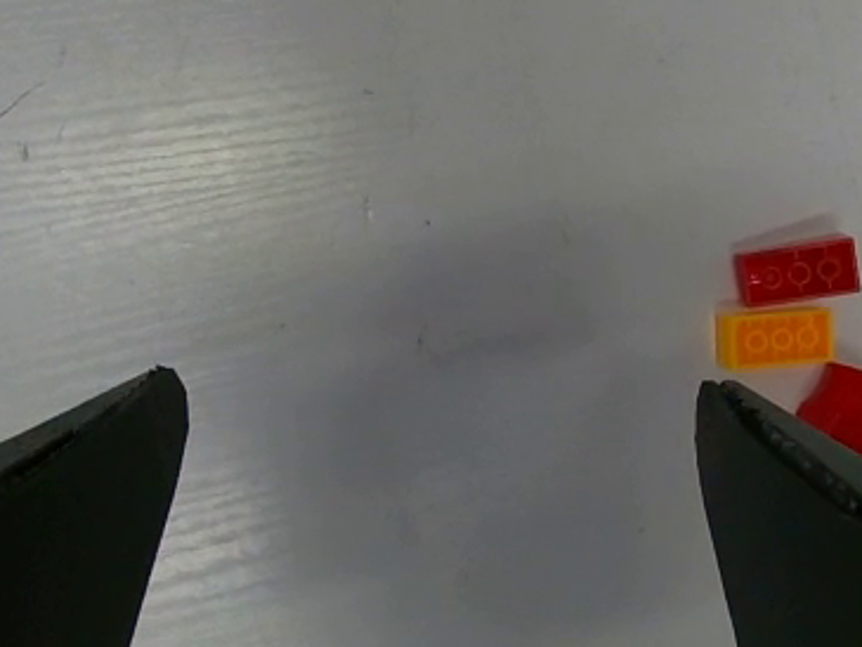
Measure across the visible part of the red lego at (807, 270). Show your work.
Real span ≈ 3.5 cm
Endpoints: (737, 283), (855, 263)
Span in the image = √((855 − 737)² + (283 − 263)²) = 120 px
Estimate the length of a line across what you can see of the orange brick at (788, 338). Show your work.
Real span ≈ 3.6 cm
Endpoints: (716, 340), (834, 337)
Span in the image = √((834 − 716)² + (340 − 337)²) = 118 px
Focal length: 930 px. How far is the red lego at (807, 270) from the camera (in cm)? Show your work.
Depth = focal length × real span ÷ span in the image = 930 × 3.5 ÷ 120 = 27.1 cm
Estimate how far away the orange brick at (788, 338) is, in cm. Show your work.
Depth = focal length × real span ÷ span in the image = 930 × 3.6 ÷ 118 = 28.4 cm
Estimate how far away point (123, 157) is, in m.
0.24
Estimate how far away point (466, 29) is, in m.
0.26
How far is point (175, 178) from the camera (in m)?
0.25
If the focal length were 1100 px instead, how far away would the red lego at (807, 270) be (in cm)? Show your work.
Depth = focal length × real span ÷ span in the image = 1100 × 3.5 ÷ 120 = 32.1 cm
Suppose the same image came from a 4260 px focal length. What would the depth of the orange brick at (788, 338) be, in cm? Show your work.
Depth = focal length × real span ÷ span in the image = 4260 × 3.6 ÷ 118 = 130.0 cm
